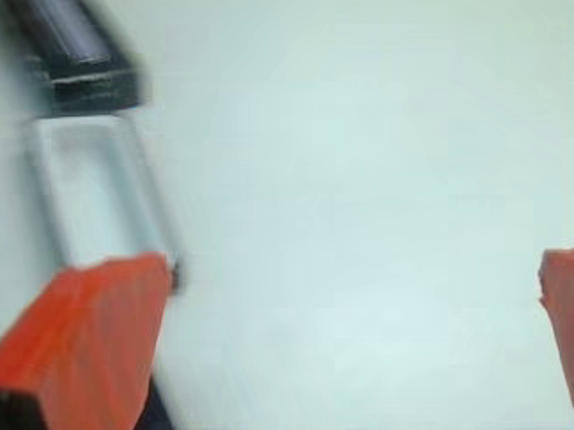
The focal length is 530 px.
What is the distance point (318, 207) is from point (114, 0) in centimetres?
19.7

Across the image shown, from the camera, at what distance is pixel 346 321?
0.868 feet

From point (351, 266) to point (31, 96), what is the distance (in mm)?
197

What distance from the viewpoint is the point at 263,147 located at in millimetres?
330

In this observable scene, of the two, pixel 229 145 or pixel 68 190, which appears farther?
pixel 229 145

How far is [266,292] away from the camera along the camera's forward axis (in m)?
0.267

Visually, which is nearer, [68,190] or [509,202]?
[68,190]

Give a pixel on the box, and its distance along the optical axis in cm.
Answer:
(96, 193), 27.7 cm

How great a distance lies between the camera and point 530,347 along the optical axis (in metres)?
0.273

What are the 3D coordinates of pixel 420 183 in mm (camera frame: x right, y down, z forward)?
(85, -20, 337)

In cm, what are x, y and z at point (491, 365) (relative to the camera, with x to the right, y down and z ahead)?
(10.8, 7.8, 26.1)

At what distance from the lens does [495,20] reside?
48.3cm

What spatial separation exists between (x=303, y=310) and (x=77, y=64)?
17.5 cm

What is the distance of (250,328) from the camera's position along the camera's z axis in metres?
0.253

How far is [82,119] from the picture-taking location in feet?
0.953

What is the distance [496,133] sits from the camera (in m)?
0.384

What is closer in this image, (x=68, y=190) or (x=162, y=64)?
(x=68, y=190)

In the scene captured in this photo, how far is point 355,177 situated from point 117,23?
0.179 m
